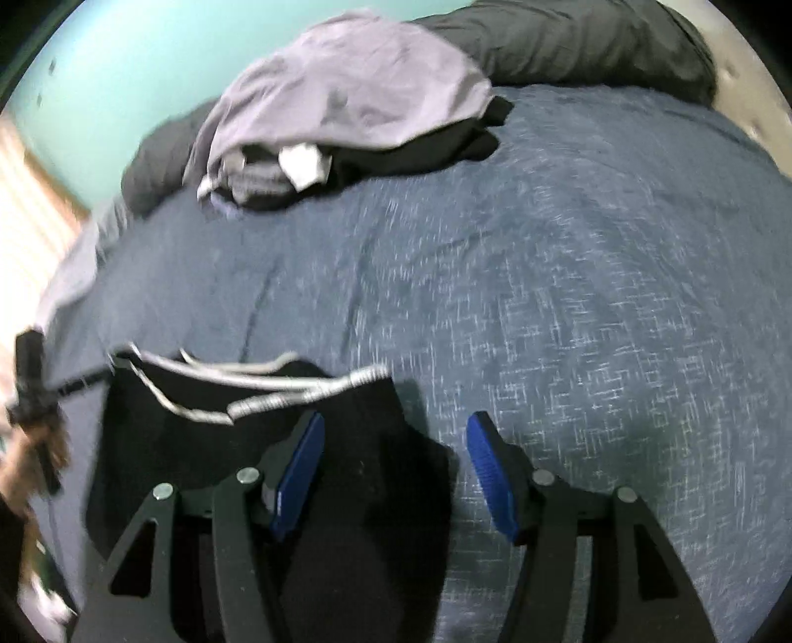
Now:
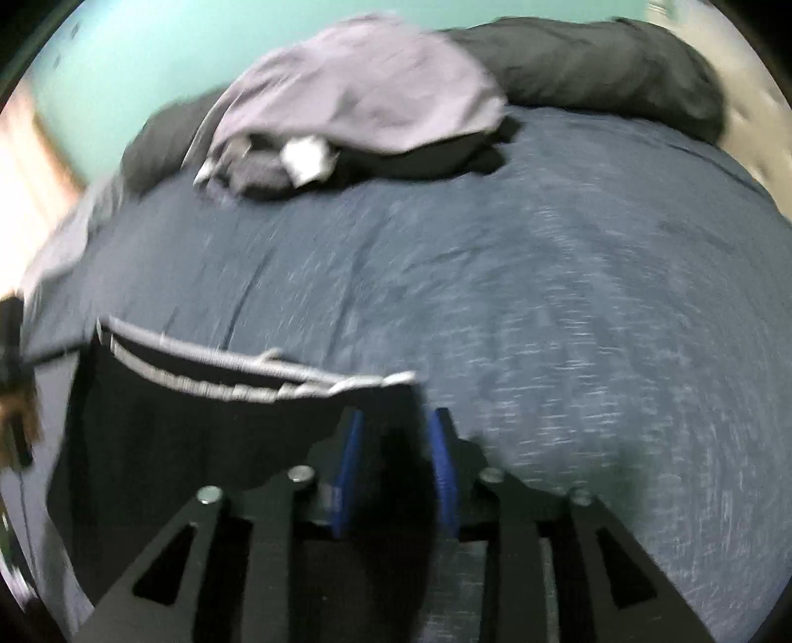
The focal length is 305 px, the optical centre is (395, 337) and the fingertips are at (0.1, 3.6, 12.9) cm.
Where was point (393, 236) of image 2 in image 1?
[394, 231]
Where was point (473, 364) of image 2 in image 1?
[478, 350]
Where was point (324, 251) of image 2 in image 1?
[329, 253]
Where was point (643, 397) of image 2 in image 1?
[648, 370]
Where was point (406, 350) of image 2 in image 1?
[413, 343]
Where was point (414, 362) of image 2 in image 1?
[420, 354]
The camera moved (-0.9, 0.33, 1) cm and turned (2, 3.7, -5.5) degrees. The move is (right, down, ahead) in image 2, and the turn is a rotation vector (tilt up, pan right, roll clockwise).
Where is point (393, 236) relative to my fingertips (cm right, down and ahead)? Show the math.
Same point in image 1: (394, 231)
Lens distortion: small
Corrected for the turn = (394, 231) rotated by (-2, -3.7, 5.5) degrees = (384, 242)
Parallax in x = 384 - 393 = -9 px, too small to triangulate
Depth by eye ≈ 28.6 cm
Right of the camera ≈ -0.1 cm
Down from the camera ≈ -9.9 cm
Offset = (right, down, depth) - fingertips = (-0.1, -9.9, 28.6) - (0.1, 3.6, 12.9) = (-0.2, -13.5, 15.7) cm
Would closing now pinch that exact spot? no
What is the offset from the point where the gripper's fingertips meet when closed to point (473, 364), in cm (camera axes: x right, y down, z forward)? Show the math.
Same point in image 1: (478, 350)
Lens distortion: small
Corrected for the turn = (478, 350) rotated by (-2, -3.7, 5.5) degrees = (455, 367)
Parallax in x = 455 - 473 = -18 px
Pixels from centre = 455 - 395 = 60 px
Depth = (focal length * move right - pixels from centre * move ahead) / parallax = (305 * (-0.9) - 60 * 1) / (-18) = (-274.5 - 60) / (-18) = -334.5 / (-18) = 18.6 cm
Right of the camera ≈ 4.9 cm
Down from the camera ≈ 1.7 cm
Offset = (right, down, depth) - fingertips = (4.9, 1.7, 18.6) - (0.1, 3.6, 12.9) = (4.8, -1.9, 5.7) cm
Would closing now pinch that exact spot? no
